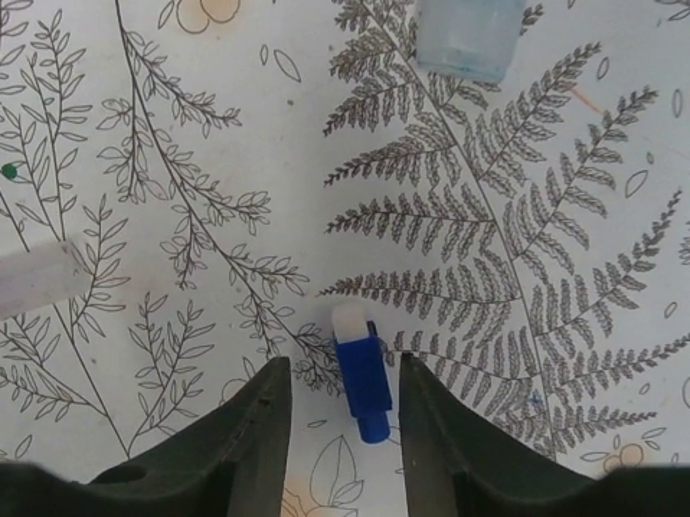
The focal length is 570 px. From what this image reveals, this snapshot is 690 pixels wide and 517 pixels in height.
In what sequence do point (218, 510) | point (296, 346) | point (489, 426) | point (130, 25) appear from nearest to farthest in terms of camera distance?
point (218, 510) → point (489, 426) → point (130, 25) → point (296, 346)

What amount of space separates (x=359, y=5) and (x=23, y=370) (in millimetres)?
135

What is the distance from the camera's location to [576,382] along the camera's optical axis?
0.167 m

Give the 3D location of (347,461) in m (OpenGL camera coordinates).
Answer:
(0.001, -0.063, -0.171)

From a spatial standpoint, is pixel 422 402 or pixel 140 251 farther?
pixel 140 251

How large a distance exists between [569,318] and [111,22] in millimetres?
144

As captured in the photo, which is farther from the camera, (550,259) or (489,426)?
(550,259)

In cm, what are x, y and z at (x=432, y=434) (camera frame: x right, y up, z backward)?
(1.4, -2.9, -9.1)

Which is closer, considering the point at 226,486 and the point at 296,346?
the point at 226,486

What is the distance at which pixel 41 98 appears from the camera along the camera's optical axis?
0.473 ft

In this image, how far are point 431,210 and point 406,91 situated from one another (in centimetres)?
3.1

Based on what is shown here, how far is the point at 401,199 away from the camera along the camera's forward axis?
153 millimetres

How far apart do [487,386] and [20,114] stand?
14.6 cm

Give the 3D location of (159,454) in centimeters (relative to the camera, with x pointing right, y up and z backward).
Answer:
(-2.7, -2.9, -8.2)

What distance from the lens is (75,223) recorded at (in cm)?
15.1

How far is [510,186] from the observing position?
6.03 inches

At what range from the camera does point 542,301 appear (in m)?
0.161

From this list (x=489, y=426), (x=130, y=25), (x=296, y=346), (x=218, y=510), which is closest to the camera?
(x=218, y=510)

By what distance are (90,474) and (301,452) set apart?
65mm

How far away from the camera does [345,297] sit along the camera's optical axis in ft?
0.520

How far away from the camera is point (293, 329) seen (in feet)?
0.525

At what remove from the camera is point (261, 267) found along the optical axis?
15.6cm
